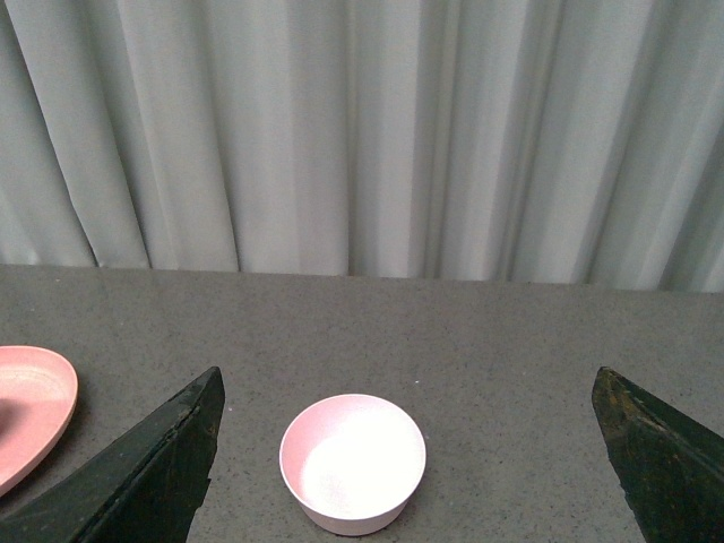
Is the pale pink bowl @ (353, 449) less than 800 millimeters from the gripper's fingertips?
yes
